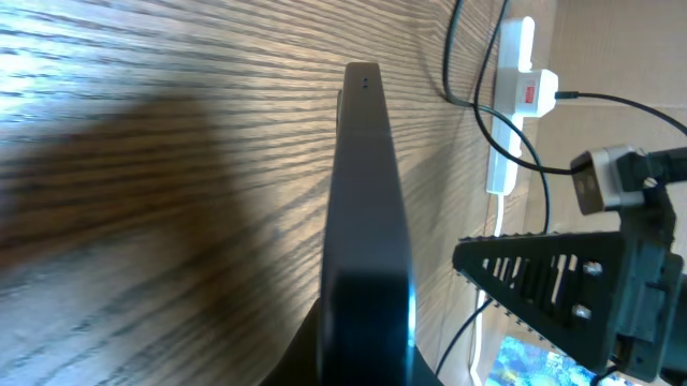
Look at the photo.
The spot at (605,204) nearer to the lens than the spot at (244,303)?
nope

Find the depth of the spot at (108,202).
Roughly 9.3 centimeters.

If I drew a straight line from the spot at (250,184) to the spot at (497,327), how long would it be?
They're about 75.9 centimeters apart.

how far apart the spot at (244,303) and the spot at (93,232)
Roughly 6.4 centimeters.

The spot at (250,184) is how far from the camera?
13.2 centimeters from the camera.

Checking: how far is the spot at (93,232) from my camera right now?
About 9.1 centimeters from the camera.

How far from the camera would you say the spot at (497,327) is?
The camera is 73.6 centimeters from the spot at (497,327).

